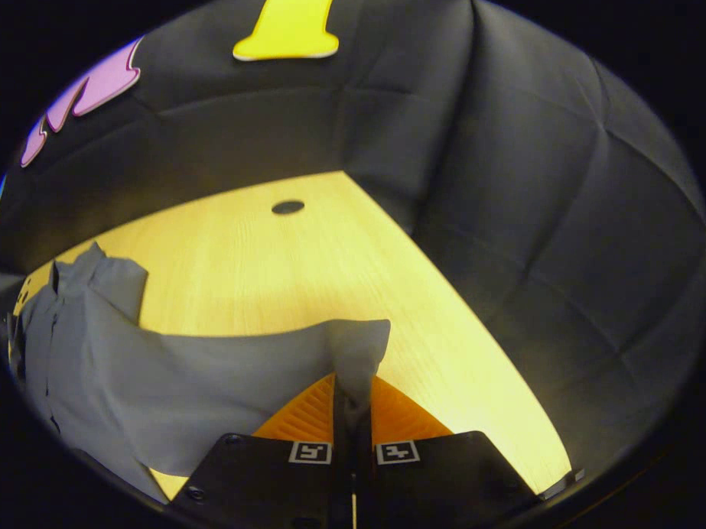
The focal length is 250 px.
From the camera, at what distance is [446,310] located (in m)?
0.214

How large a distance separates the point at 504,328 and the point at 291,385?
556mm

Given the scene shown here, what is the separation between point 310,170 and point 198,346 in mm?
429

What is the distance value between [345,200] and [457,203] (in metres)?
0.255

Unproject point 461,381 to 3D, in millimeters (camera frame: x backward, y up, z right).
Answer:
(-156, -102, 85)

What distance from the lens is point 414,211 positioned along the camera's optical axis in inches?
22.47

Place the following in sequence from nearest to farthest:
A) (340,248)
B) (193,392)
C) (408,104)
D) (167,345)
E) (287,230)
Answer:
(193,392) < (167,345) < (340,248) < (287,230) < (408,104)

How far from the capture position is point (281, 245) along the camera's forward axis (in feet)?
0.965

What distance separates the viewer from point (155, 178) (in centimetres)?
31.9

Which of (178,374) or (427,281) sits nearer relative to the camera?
(178,374)

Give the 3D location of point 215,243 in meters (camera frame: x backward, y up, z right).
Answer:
(-0.300, 0.035, -0.190)

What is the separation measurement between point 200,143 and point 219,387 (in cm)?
41.7

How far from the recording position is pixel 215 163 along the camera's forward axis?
36.3cm

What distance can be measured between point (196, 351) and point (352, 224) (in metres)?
0.257

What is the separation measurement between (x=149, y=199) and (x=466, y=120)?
67.0 cm

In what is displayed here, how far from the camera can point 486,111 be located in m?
0.344

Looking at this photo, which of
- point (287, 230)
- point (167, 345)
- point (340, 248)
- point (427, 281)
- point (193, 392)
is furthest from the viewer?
point (287, 230)

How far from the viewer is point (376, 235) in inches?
12.24

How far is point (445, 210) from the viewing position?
19.97 inches

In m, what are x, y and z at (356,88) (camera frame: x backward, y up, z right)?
(-0.329, 0.358, 0.010)

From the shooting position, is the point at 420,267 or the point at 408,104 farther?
the point at 408,104

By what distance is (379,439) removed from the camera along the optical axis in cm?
7.1

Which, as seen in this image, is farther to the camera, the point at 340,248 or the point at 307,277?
the point at 340,248
